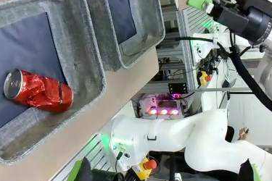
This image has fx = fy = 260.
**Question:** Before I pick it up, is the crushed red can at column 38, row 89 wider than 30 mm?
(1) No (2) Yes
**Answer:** 2

